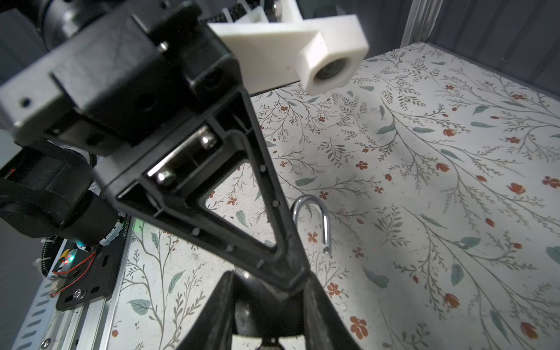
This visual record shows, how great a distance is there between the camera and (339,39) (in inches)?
3.84

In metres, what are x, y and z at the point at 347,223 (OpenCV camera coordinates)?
(0.102, 0.064, 0.257)

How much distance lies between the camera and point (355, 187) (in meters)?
0.29

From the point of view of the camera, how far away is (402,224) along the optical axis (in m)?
0.24

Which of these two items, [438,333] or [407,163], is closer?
[438,333]

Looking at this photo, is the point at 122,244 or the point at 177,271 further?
the point at 122,244

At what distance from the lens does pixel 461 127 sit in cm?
31.5

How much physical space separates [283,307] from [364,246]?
18.5 centimetres

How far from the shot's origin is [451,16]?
1.525ft

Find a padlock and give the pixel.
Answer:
(326, 230)

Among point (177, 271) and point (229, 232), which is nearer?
point (229, 232)

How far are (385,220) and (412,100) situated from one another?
25.8cm

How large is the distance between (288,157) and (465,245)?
9.66 inches

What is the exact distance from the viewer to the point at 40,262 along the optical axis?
30.6 cm

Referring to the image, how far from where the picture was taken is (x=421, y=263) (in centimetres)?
21.5

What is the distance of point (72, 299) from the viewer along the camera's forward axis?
0.25 metres

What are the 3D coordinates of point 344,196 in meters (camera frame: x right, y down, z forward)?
(0.107, 0.034, 0.281)

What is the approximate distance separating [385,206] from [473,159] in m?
0.15
